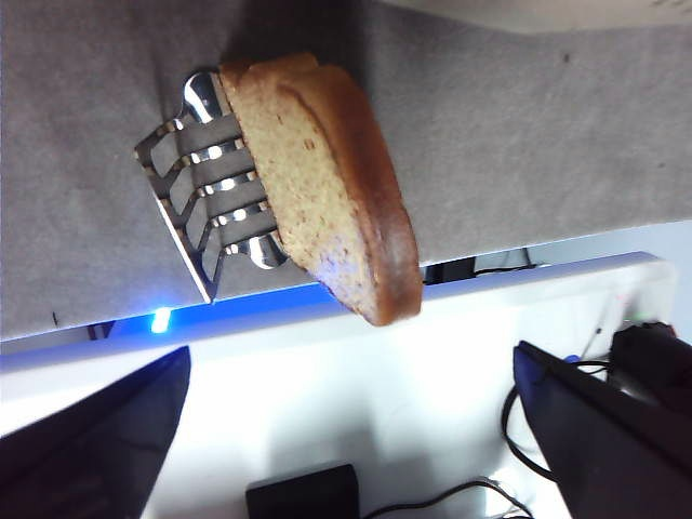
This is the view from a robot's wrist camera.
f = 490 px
**Distance of point 648,291 from the lens (inches)?**
16.6 inches

**Distance of point 587,141 from the lens (inches)?**
13.6 inches

**Distance of point 537,303 from the lens (inches)?**
15.3 inches

**Distance of point 469,238 from the lens (inches)?**
13.5 inches

**Distance of point 220,244 from the lens (inches)?**
11.5 inches

**Distance of point 273,439 from the lens (inches)?**
13.9 inches

**the depth at point 634,333 (inches)?**
16.3 inches

